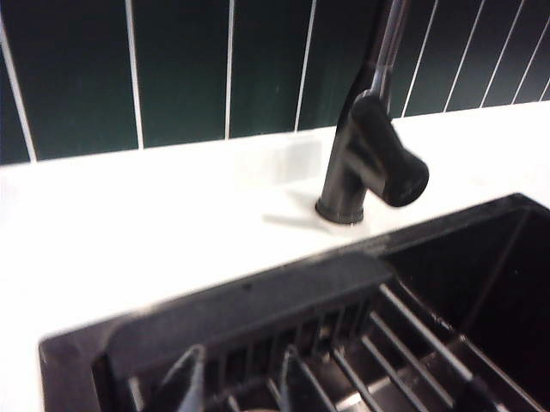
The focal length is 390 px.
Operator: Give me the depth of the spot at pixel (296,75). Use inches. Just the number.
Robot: 14
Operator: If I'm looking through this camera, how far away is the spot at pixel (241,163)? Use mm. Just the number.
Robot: 373
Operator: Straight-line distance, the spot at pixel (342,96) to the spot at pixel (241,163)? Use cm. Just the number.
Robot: 13
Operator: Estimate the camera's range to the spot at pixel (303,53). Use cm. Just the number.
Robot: 36
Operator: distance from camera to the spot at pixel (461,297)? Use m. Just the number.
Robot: 0.47
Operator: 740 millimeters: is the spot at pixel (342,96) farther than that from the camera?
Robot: no
